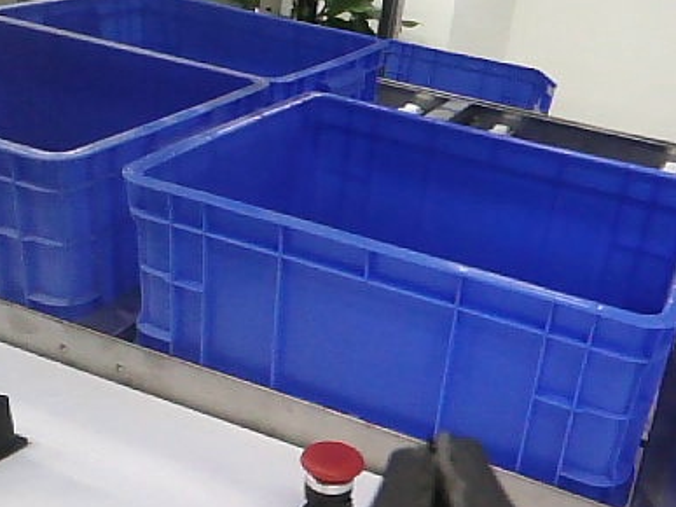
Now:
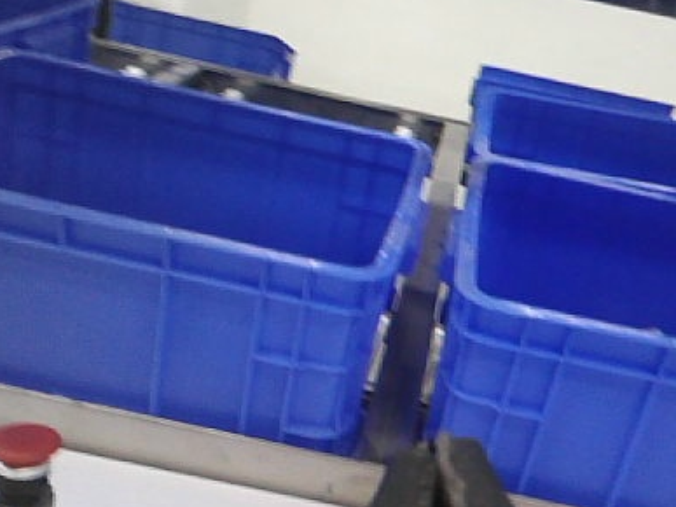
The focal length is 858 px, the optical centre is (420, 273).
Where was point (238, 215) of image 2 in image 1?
[510, 251]
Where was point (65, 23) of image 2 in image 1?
[358, 65]
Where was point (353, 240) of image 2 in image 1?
[626, 281]
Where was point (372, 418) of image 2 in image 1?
[649, 471]
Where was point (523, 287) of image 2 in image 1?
out of view
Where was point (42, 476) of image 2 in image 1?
[346, 494]
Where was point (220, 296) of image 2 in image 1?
[507, 334]
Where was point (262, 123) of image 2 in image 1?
[540, 160]
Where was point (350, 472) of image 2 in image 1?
out of view
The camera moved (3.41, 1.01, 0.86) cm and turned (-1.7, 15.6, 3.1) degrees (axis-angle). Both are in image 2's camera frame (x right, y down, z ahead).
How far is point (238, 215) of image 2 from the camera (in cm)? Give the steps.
In image 1: (510, 251)
Lens distortion: small
Without the rotation = (510, 251) rotated by (1.7, -15.6, -3.1) degrees = (273, 227)
Parallax in x = 273 − 238 = 35 px
Pixels from centre = 273 − 420 = -147 px
Depth = (focal length × move right − pixels from centre × move ahead) / parallax = (858 × 3.41 − (-147) × 0.86) / 35 = (2925.78 − (-126.42)) / 35 = 3052.2 / 35 = 87.2 cm
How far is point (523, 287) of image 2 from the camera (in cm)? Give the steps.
In image 1: out of view, so can't triangulate
Depth by eye ≈ 88.1 cm
